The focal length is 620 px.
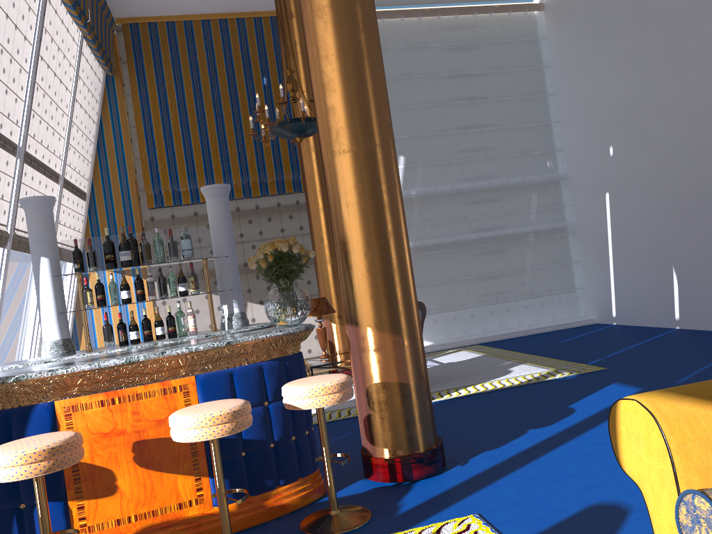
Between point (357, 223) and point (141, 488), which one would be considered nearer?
point (141, 488)

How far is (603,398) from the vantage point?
532 centimetres

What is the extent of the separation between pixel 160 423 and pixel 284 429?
2.36 feet

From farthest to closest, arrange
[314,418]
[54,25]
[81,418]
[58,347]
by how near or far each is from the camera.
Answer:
[54,25] > [314,418] > [58,347] > [81,418]

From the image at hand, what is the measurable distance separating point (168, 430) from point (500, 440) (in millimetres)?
2371

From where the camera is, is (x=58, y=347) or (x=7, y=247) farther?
(x=7, y=247)

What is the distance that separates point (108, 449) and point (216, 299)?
5.74ft

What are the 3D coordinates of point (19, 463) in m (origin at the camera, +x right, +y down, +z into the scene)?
(-1.45, 0.79, 2.56)

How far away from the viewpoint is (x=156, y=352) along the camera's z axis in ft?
10.8

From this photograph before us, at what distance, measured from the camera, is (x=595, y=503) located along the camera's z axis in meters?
3.14

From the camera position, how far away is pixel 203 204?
9.82 meters

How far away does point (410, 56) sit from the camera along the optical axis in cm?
1047

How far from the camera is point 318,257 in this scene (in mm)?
8446

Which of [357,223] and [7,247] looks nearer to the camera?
[357,223]

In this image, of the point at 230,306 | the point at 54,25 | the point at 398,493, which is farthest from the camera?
the point at 54,25

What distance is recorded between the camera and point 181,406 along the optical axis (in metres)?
3.37

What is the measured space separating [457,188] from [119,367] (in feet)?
26.6

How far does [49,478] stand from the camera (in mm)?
3109

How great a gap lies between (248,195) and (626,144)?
19.3 ft

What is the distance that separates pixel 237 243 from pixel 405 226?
634 cm

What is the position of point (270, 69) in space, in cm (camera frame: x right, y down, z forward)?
(-159, -329, 997)

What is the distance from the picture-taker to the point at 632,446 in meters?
1.81

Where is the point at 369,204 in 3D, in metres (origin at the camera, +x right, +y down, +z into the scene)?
(0.00, -0.44, 3.86)
